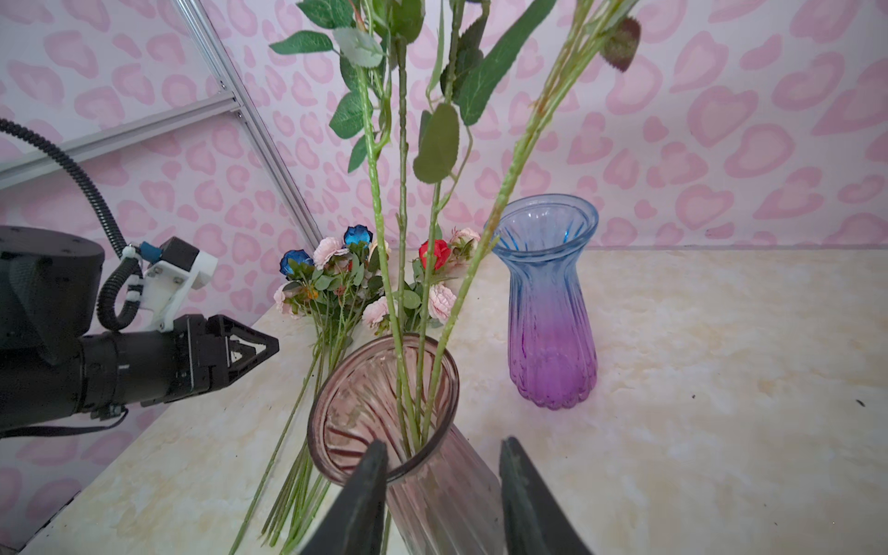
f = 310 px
**Starting from the current fingertip position, how should the arm move in the gripper frame to reach the smoky pink vase at pixel 442,496? Answer in cm. A rough figure will do. Tell me briefly.**
Move the gripper 0 centimetres to the right, 13 centimetres down and 7 centimetres forward.

**Is the blue-to-purple vase at pixel 547,224 less than 15 centimetres from the gripper's fingertips? Answer yes or no.**
No.

